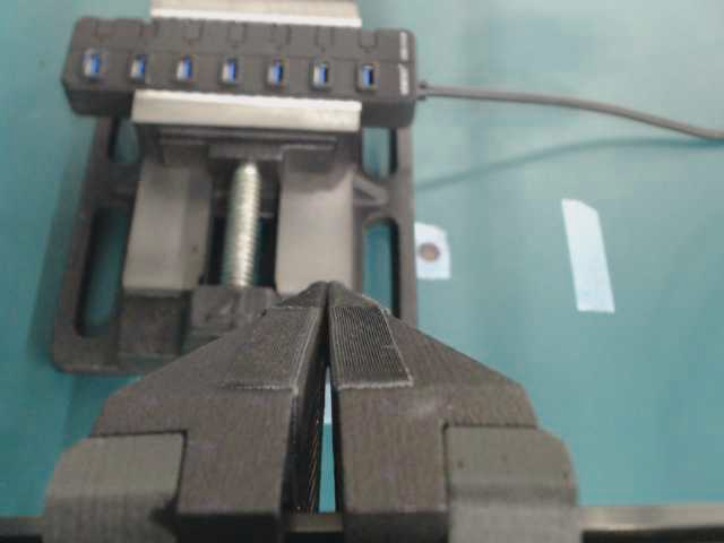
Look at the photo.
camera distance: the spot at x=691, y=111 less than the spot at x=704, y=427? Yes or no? no
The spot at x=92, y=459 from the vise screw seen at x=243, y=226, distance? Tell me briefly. Around 22.0 cm.
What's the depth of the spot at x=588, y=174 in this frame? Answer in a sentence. It's roughly 37.0 cm from the lens.
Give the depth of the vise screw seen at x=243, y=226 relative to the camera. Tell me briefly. 29.3 cm from the camera.
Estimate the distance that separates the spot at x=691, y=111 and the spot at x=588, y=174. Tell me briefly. Looks like 8.0 cm.
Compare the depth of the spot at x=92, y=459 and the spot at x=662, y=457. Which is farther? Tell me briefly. Farther: the spot at x=662, y=457
